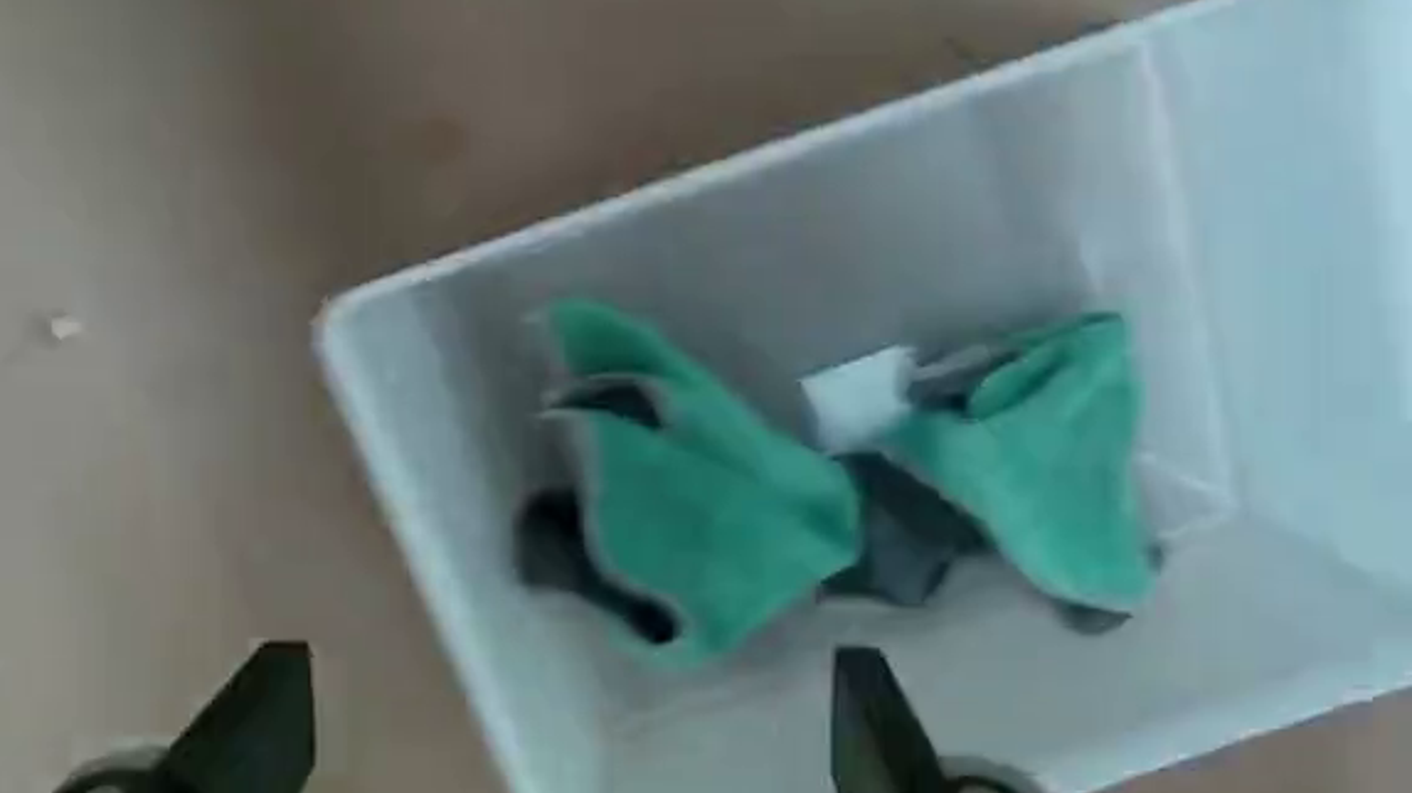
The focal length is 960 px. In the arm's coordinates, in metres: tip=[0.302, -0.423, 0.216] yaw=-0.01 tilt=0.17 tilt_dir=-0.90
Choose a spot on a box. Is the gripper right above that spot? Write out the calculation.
Box: pixel (871, 220)
Where the gripper would land: (553, 343)
Offset right in the image ≈ 0.123 m
Offset up in the image ≈ 0.044 m
Image right, in the arm's axes = (cos(yaw), sin(yaw)) = (cos(-0.01), sin(-0.01)) = (1.000, -0.010)
Image up, in the arm's axes = (-sin(yaw), cos(yaw)) = (0.010, 1.000)
Move = offset right × image right + offset up × image up = 0.123 × (1.000, -0.010) + 0.044 × (0.010, 1.000) = (0.123, 0.043) m
Goal = tip + move = (0.302, -0.423) + (0.123, 0.043) = (0.425, -0.380) m
Length of the move = √(0.123² + 0.043²) = 0.130 m
Lined up (within 0.02 m)? 0.130 ≥ 0.02, so no
